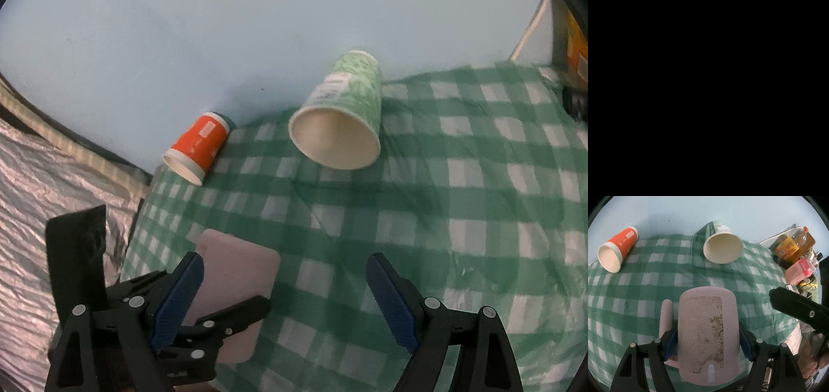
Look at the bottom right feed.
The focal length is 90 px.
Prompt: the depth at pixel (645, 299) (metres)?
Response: 0.141 m

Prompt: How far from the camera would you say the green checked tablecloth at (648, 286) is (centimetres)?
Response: 15.1 cm

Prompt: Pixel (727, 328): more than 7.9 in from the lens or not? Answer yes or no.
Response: no

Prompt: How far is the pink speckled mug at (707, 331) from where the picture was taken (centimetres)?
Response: 7.7 cm

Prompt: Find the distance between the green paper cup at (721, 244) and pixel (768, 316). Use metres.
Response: 0.229 m

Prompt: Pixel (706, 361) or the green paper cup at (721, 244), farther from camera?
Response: the green paper cup at (721, 244)

